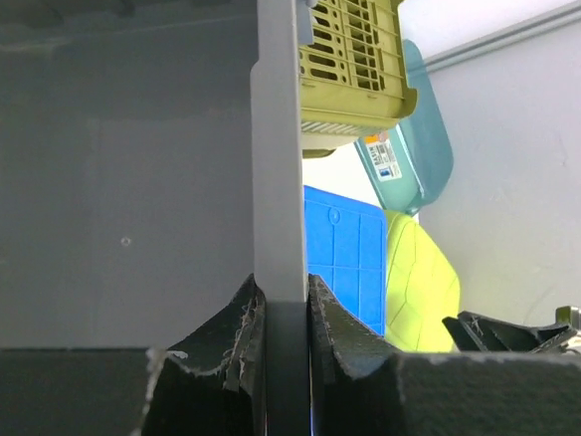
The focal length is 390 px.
I want the depth gap: how far behind the point at (254, 324) is the point at (512, 226)?
Around 72.6 cm.
the depth at the point at (214, 254)?
Around 20.1 cm.
Find the depth of the point at (397, 22).
Around 58.5 cm.
From the camera, how far is the point at (481, 163)?
Around 86.1 cm.
